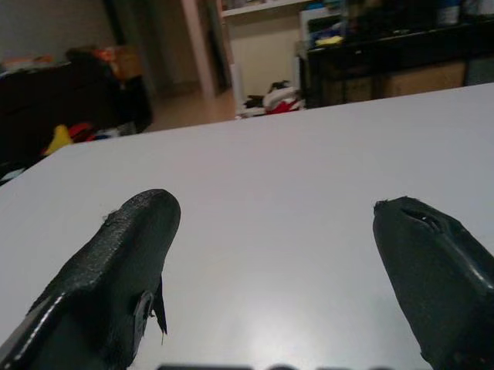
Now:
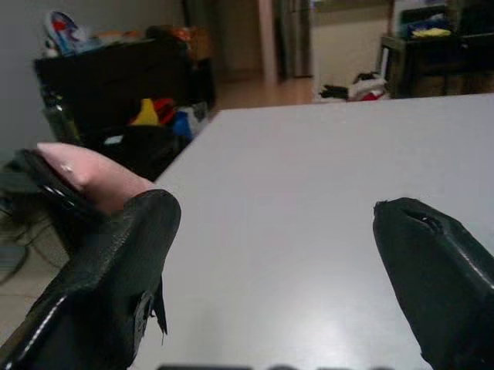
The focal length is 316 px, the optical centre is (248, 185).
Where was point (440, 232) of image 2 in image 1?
on the gripper
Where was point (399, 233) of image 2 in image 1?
on the gripper
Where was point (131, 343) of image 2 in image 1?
on the gripper
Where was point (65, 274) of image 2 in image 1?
on the gripper
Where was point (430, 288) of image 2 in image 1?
on the gripper
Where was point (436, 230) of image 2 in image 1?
on the gripper
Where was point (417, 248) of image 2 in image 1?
on the gripper
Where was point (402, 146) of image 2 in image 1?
[226, 170]
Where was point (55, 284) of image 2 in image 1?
on the gripper
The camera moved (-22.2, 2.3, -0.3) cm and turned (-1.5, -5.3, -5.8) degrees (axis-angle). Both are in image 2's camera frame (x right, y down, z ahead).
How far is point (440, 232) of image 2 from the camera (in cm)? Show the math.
In image 1: it moves with the camera, so can't triangulate
Depth by eye ≈ 7.3 cm
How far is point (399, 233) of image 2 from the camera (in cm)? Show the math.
In image 1: it moves with the camera, so can't triangulate
Depth by eye ≈ 8.6 cm
